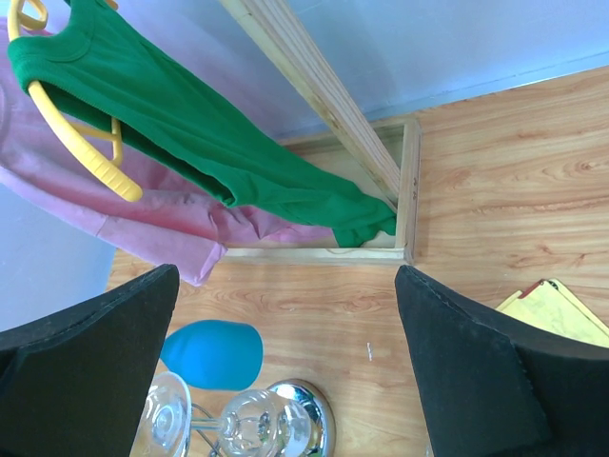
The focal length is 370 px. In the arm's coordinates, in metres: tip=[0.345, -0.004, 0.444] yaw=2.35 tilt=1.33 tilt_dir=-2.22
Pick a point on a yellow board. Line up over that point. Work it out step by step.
Yellow board: pixel (548, 307)
Spot straight below the gripper: (459, 357)
Gap right in the picture ~ 0.114 m
Gap up in the picture ~ 0.053 m
Picture right, in the arm's axes = (cos(yaw), sin(yaw)) = (cos(2.35), sin(2.35)) = (-0.703, 0.711)
Picture up, in the arm's axes = (-sin(yaw), cos(yaw)) = (-0.711, -0.703)
Move = gap right * picture right + gap up * picture up = 0.114 * (-0.703, 0.711) + 0.053 * (-0.711, -0.703) = (-0.118, 0.044) m
Target = tip + move = (0.345, -0.004) + (-0.118, 0.044) = (0.227, 0.040) m
Length of the move = sqrt((-0.118)**2 + 0.044**2) = 0.126 m
Lined up before the move (within 0.02 m)? 0.126 >= 0.02, so no
